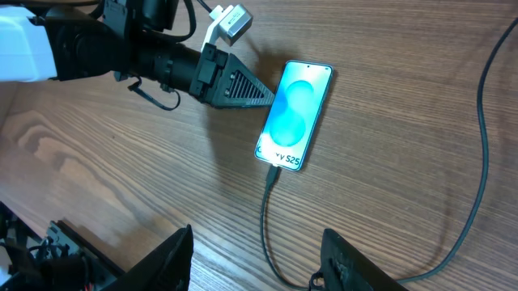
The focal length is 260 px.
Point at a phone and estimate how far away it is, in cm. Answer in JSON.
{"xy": [281, 149], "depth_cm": 35.1}
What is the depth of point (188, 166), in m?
0.421
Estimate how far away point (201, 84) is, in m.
0.299
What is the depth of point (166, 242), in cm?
7.9
